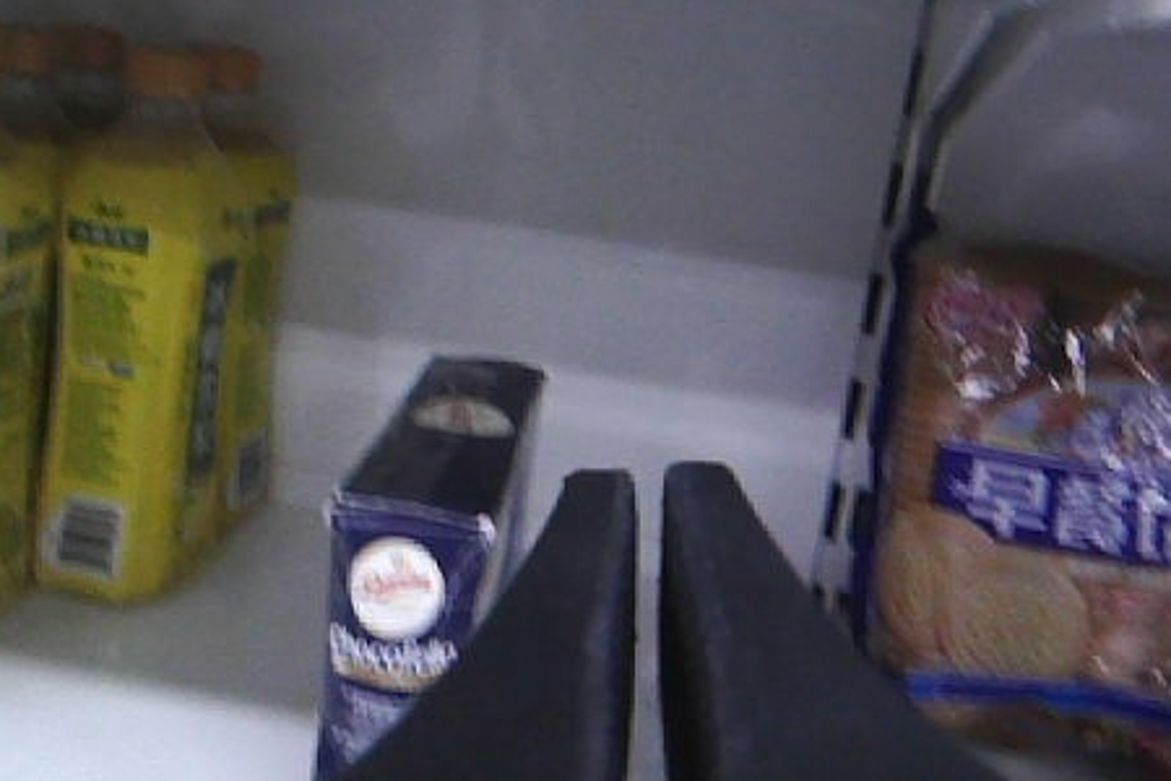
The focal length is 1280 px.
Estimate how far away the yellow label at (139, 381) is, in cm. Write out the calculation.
True span ≈ 16.8 cm
Opposite edges: (125, 598), (154, 164)
Apparent span = √((154 − 125)² + (598 − 164)²) = 435 px
Distance = focal length × true span / apparent span = 1280 × 16.8 / 435 = 49.4 cm
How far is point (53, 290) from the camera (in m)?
0.477
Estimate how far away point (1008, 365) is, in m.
0.482
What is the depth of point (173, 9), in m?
0.587
